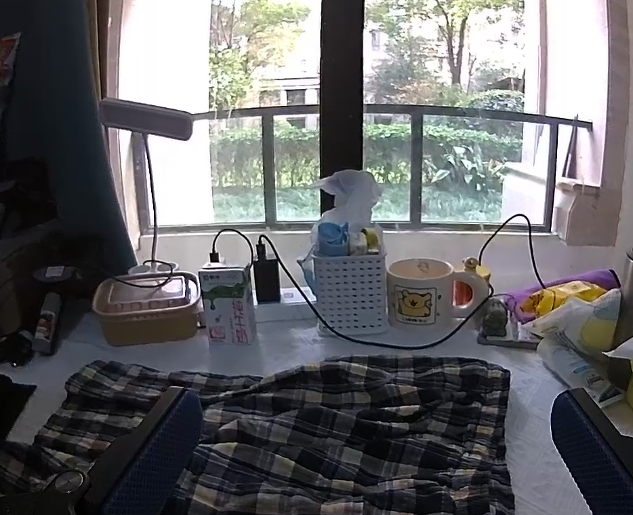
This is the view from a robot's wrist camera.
- Pick the farther one: the point at (215, 40) or the desk lamp located at (148, 123).
- the point at (215, 40)
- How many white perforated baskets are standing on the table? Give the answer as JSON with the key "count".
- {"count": 1}
- Give the depth of the milk carton located at (230, 303) relative to the camera. Measure in meters. A rough figure will do.
- 0.54 m
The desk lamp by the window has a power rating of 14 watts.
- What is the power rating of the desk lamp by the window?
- The desk lamp is rated at 14 watts.
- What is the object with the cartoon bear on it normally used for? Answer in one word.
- Drinking
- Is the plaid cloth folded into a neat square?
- No, the plaid cloth is spread out and wrinkled.
